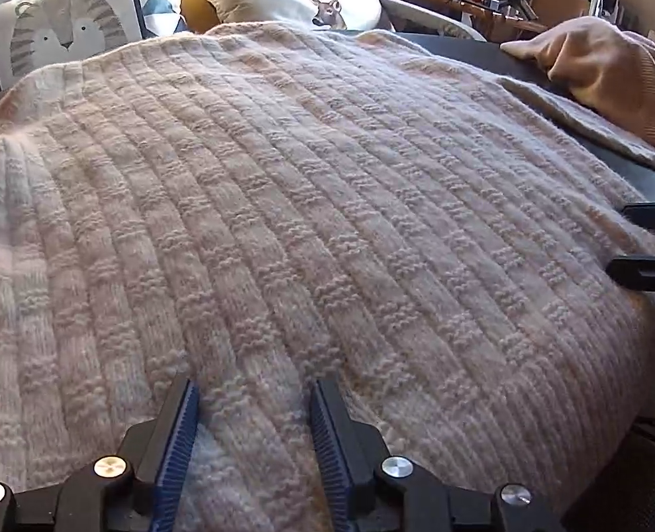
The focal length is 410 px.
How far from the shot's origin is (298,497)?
0.336ft

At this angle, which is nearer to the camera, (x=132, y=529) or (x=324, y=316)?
(x=132, y=529)

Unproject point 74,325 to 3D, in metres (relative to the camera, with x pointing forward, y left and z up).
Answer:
(0.126, 0.091, -0.022)

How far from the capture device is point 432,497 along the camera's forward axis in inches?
2.73

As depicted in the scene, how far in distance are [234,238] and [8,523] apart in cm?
13.4

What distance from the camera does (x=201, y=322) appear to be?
13.4cm

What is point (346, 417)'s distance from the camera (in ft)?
0.33

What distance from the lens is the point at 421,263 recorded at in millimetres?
169

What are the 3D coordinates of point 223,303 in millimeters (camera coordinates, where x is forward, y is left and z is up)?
(141, 37, -13)

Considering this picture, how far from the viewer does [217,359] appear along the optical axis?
0.414 feet

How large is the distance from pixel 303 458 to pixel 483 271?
0.368 feet

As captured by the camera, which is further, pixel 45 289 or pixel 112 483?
pixel 45 289

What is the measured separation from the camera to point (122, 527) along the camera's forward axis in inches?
2.24

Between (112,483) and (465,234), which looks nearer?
(112,483)

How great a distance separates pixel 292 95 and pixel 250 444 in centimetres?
24.2

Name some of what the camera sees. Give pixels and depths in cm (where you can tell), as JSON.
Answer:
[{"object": "pale knitted sweater", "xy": [294, 230], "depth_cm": 17.1}, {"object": "tan garment", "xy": [612, 77]}]

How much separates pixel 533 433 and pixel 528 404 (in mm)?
11

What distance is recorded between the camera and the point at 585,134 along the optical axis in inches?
15.55
